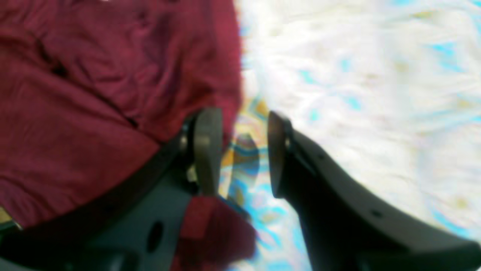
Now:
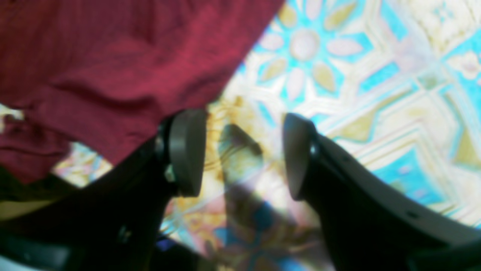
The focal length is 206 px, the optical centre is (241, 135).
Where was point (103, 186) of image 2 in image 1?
on the gripper
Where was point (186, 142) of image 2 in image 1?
on the gripper
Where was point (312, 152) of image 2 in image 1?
on the gripper
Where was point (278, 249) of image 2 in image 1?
out of view
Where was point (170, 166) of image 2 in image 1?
on the gripper
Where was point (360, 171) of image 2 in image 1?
on the gripper
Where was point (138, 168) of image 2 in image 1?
on the gripper
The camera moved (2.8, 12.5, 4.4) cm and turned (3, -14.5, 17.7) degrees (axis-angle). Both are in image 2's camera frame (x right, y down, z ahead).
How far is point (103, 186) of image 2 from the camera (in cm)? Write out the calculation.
Same point in image 1: it moves with the camera, so can't triangulate
Estimated depth ≈ 6.3 cm
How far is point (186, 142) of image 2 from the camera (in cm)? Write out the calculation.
Same point in image 1: it moves with the camera, so can't triangulate
Estimated depth ≈ 8.1 cm
